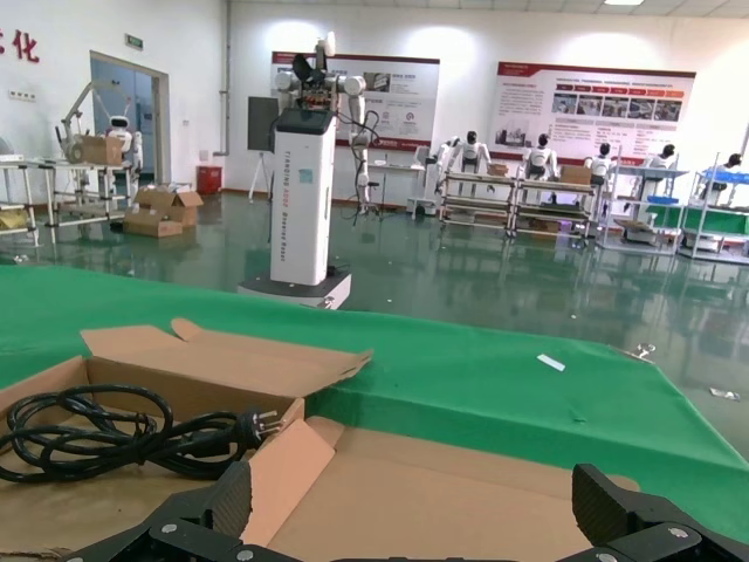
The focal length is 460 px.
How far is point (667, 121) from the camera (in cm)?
578.1
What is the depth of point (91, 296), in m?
0.797
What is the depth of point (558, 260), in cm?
485.8
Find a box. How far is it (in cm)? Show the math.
Pixel: (574, 175)
Edges: (560, 172), (589, 176)
Span in the image = sqrt((589 - 560)^2 + (176 - 172)^2) = 29 px
Actual span: about 34.4 cm
Distance = focal length * actual span / span in the image = 460 * 34.4 / 29 = 545.7 cm
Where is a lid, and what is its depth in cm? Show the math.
Pixel: (242, 362)
Edges: (83, 331), (344, 378)
Span in the image = sqrt((344 - 83)^2 + (378 - 331)^2) = 265 px
Actual span: about 31.8 cm
Distance = focal length * actual span / span in the image = 460 * 31.8 / 265 = 55.2 cm
